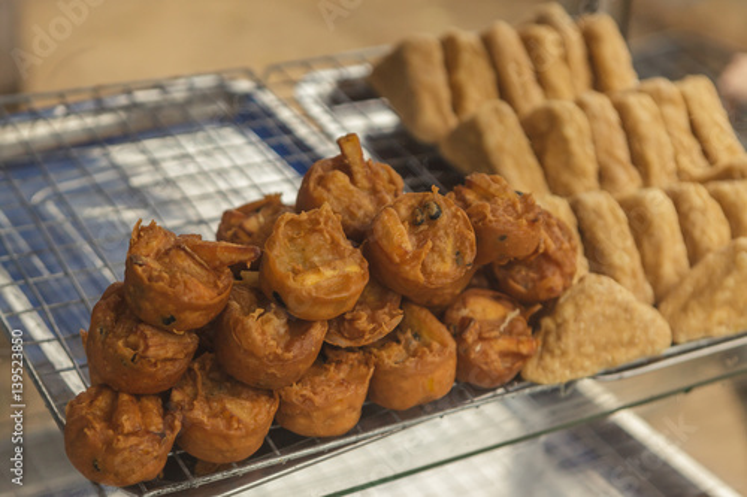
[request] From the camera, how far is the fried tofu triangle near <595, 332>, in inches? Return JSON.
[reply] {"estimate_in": 25.2}
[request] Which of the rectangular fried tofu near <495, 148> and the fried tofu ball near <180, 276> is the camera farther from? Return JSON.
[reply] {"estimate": "rectangular fried tofu"}
